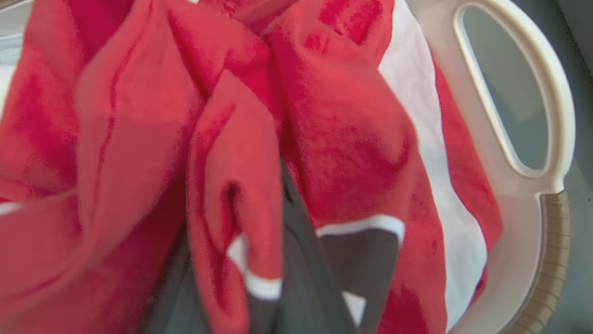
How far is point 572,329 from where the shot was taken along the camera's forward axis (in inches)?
17.31

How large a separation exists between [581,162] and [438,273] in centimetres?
34.9

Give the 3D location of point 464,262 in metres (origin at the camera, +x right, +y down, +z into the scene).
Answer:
(0.086, 0.048, 0.215)

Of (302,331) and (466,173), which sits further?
(466,173)

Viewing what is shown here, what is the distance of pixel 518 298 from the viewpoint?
21.5 cm

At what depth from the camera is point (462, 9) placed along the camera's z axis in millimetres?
213

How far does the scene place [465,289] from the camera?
0.21 metres

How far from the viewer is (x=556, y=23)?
43.3 cm

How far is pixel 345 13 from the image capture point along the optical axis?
0.644 ft

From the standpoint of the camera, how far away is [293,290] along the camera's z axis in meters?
0.07

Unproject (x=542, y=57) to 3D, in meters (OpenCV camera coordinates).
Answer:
(0.118, -0.053, 0.193)

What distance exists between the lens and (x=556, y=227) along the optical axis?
21.6 centimetres

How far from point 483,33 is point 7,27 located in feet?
1.36

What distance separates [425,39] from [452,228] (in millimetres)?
112

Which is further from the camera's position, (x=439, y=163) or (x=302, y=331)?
(x=439, y=163)

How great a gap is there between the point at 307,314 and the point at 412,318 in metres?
0.14

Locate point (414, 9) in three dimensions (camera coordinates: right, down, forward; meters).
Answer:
(0.070, -0.094, 0.229)

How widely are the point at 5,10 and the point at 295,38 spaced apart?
0.12m

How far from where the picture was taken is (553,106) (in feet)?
0.64
